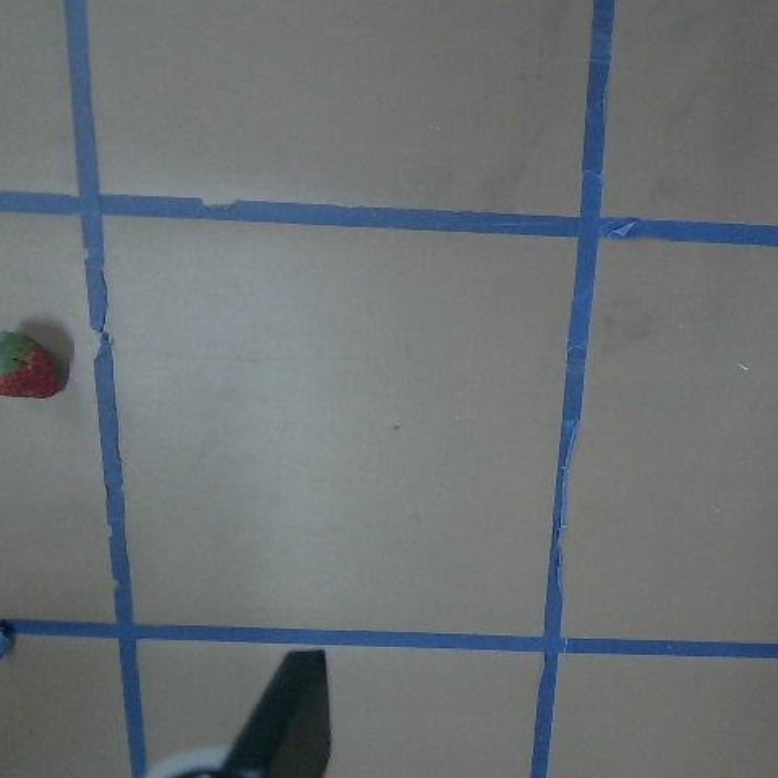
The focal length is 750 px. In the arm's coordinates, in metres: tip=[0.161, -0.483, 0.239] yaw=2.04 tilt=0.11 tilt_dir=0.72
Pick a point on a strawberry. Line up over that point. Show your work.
Strawberry: pixel (12, 365)
Spot straight below the gripper: (509, 407)
Gap right in the picture ≈ -0.236 m
Gap up in the picture ≈ 0.036 m
Picture right, in the arm's axes = (cos(yaw), sin(yaw)) = (cos(2.04), sin(2.04)) = (-0.452, 0.892)
Picture up, in the arm's axes = (-sin(yaw), cos(yaw)) = (-0.892, -0.452)
Move = gap right * picture right + gap up * picture up = -0.236 * (-0.452, 0.892) + 0.036 * (-0.892, -0.452) = (0.075, -0.227) m
Goal = tip + move = (0.161, -0.483) + (0.075, -0.227) = (0.236, -0.710) m
Length of the move = sqrt(0.075^2 + (-0.227)^2) = 0.239 m
Lined up to begin with (within 0.02 m)? 0.239 >= 0.02, so no
